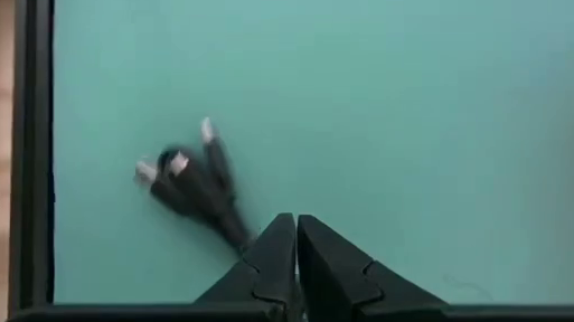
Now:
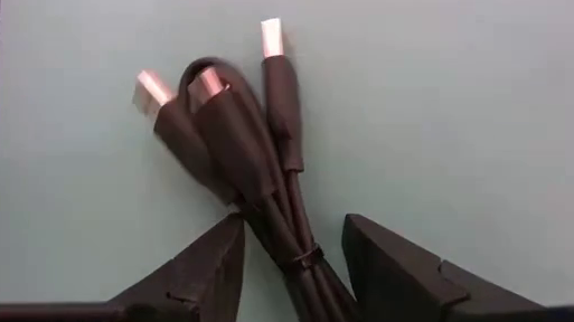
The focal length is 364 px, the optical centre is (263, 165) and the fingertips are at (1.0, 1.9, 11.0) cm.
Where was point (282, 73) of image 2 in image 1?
[216, 149]
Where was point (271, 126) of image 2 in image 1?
[214, 175]
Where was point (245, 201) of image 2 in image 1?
[210, 223]
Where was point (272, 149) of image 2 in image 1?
[217, 188]
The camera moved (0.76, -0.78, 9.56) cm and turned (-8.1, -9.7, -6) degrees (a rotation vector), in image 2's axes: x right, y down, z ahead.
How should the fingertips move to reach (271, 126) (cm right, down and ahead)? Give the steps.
Match in image 1: (214, 175)
Lens distortion: small, but there's too little parallax to triangulate reliably
Depth by eye ≈ 9.9 cm
Right of the camera = (x − centre x) × depth ÷ focal length = (271 − 263) × 9.9 ÷ 364 = 0.2 cm
Down from the camera = (y − centre y) × depth ÷ focal length = (126 − 165) × 9.9 ÷ 364 = -1.1 cm
Offset = (right, down, depth) − fingertips = (0.2, -1.1, 9.9) − (1.0, 1.9, 11.0) = (-0.8, -3.0, -1.1) cm
If I closed now, would that point be between the fingertips? no
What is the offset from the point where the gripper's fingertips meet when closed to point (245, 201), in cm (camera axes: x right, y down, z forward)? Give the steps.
Match in image 1: (210, 223)
Lens distortion: small
Without the rotation = (210, 223) rotated by (8.1, 9.7, 6) degrees = (269, 168)
Disparity in y = 168 − 201 = -33 px
Pixels from centre = 168 − 165 = 3 px
Depth = (focal length × move down − pixels from centre × move ahead) ÷ disparity = (364 × (-0.78) − 3 × 9.56) ÷ (-33) = (-283.92 − 28.68) ÷ (-33) = -312.6 ÷ (-33) = 9.5 cm
Right of the camera = (x − centre x) × depth ÷ focal length = (245 − 263) × 9.5 ÷ 364 = -0.5 cm
Down from the camera = (y − centre y) × depth ÷ focal length = (201 − 165) × 9.5 ÷ 364 = 0.9 cm
Offset = (right, down, depth) − fingertips = (-0.5, 0.9, 9.5) − (1.0, 1.9, 11.0) = (-1.5, -1.0, -1.5) cm
If I closed now, would that point be between the fingertips? maybe
